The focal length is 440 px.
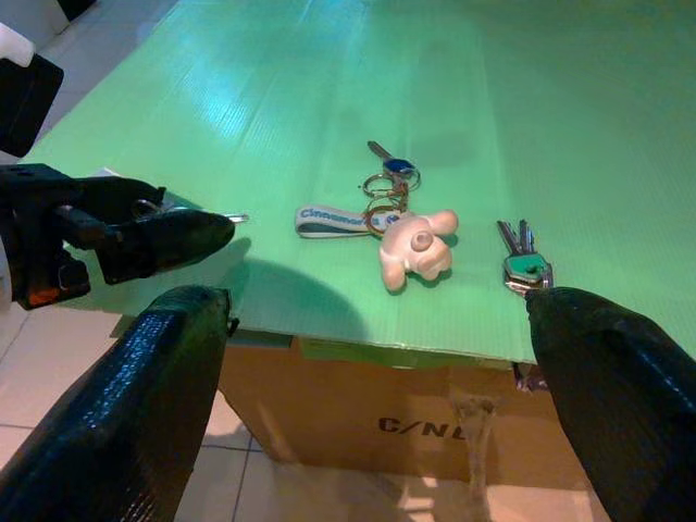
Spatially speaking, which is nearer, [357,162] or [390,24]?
[357,162]

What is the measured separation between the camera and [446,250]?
227 millimetres

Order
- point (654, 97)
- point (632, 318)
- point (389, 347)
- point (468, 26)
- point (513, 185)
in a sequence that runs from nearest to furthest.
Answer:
1. point (632, 318)
2. point (389, 347)
3. point (513, 185)
4. point (654, 97)
5. point (468, 26)

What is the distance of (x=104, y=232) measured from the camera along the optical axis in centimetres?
18.0

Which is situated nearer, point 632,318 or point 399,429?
point 632,318

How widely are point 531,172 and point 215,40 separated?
0.354m

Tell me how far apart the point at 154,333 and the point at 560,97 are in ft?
1.219

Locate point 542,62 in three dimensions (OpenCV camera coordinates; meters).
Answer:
(0.170, -0.173, 0.384)

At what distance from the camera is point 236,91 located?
1.271 feet

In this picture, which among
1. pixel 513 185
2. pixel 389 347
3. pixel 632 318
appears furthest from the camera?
pixel 513 185

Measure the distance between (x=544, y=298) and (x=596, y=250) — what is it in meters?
0.184

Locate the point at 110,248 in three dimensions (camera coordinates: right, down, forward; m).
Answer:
(-0.102, -0.004, 0.187)

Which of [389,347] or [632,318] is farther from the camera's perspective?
[389,347]

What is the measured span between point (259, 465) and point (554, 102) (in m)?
0.687

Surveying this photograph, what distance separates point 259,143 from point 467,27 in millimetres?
254

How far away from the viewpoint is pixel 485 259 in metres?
0.251

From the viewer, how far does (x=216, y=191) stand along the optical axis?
0.303 metres

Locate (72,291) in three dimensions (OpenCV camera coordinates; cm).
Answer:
(-11.7, 1.4, 18.4)

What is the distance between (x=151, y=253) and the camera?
19.8 centimetres

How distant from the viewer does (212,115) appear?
14.36 inches

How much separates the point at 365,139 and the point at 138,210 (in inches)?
6.72

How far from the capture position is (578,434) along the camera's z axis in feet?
0.269

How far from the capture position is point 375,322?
232mm
